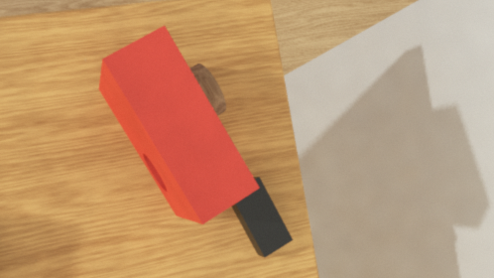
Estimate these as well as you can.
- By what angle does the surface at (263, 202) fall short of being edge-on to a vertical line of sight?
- 90 degrees.
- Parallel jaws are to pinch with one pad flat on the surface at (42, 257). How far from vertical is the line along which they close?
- 0 degrees.
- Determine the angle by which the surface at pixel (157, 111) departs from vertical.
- 90 degrees.
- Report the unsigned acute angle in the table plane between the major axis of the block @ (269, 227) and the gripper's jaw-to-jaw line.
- 61 degrees.
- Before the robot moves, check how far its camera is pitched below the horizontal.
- 72 degrees.
